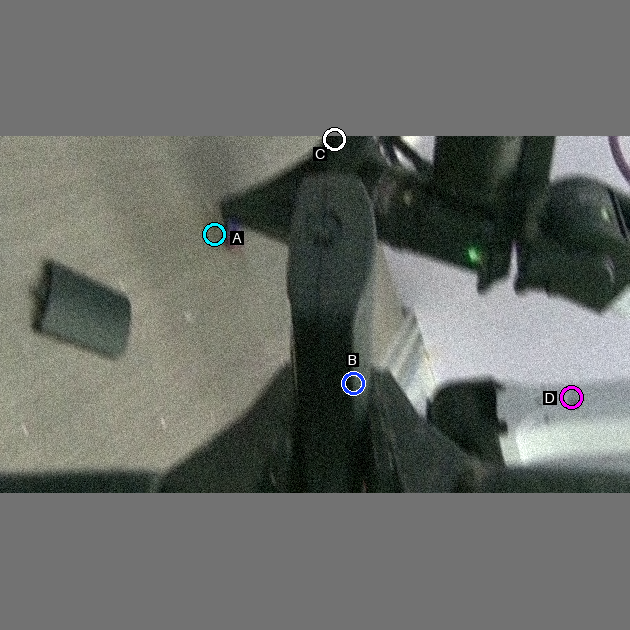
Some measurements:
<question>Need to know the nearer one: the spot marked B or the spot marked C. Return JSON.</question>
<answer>{"answer": "spot marked B"}</answer>
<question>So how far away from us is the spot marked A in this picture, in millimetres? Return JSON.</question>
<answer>{"answer_mm": 455}</answer>
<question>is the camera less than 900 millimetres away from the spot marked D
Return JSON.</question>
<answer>{"answer": true}</answer>
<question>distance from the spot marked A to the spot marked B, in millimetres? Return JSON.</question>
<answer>{"answer_mm": 380}</answer>
